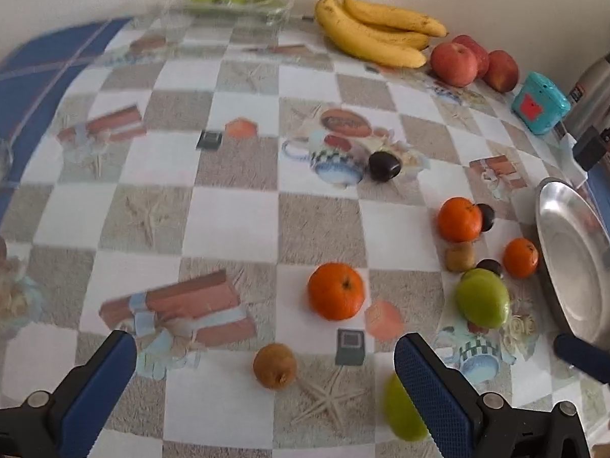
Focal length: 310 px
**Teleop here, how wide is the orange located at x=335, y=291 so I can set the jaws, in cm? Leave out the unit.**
3.7

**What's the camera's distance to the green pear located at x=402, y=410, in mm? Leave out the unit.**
144

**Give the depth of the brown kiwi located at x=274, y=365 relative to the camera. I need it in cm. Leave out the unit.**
15.9

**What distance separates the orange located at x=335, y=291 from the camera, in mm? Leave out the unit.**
176

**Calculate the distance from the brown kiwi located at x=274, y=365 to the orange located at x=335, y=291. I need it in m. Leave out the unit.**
0.055

